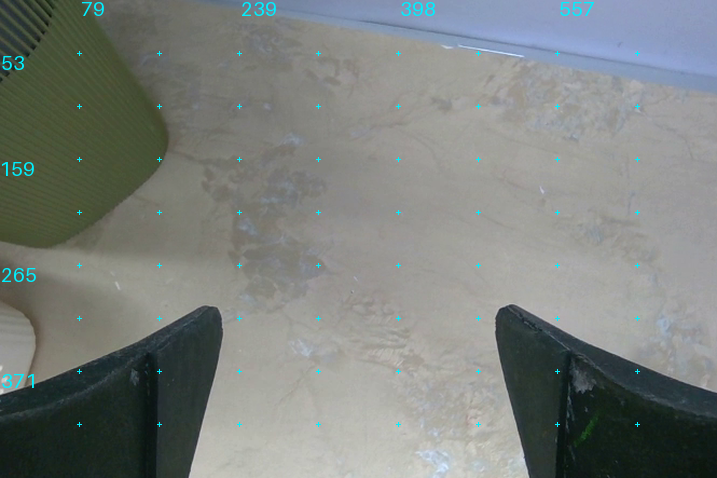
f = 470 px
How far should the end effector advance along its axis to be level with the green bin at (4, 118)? 182 mm from the fingertips.
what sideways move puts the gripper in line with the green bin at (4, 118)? Close to 232 mm left.
